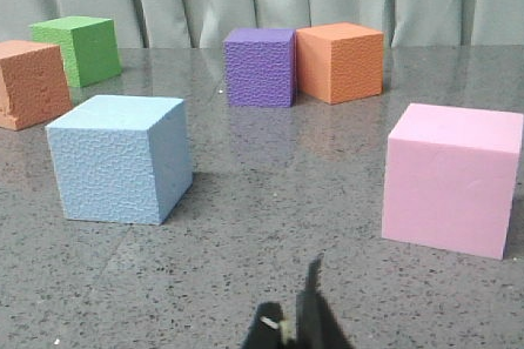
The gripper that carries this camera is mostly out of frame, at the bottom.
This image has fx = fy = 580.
> In which lateral direction, left or right, does the purple cube sit relative to the gripper? Answer in a sentence.
With the gripper as reference, the purple cube sits to the left.
> What is the forward (approach-axis) distance from the jaw tips to the purple cube? Answer in a sentence.
The forward distance from the fingertips along the gripper's axis to the purple cube is 42.3 cm.
